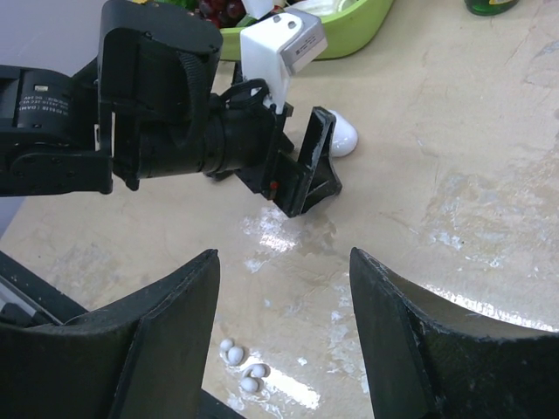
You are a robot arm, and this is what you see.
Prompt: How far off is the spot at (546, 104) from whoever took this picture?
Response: 32.5 cm

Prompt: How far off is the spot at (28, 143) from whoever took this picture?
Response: 20.1 cm

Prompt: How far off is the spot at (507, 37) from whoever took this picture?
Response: 36.9 cm

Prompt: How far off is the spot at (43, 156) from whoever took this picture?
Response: 20.5 cm

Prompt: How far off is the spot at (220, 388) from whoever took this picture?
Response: 35.3 cm

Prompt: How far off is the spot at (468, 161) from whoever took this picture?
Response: 33.5 cm

